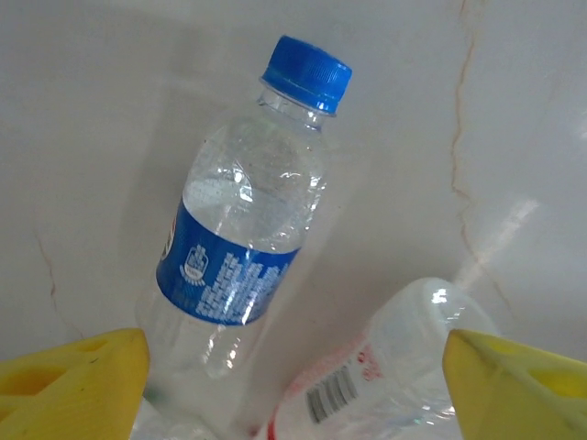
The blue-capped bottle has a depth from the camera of 13.0 cm.
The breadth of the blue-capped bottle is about 5.1 cm.
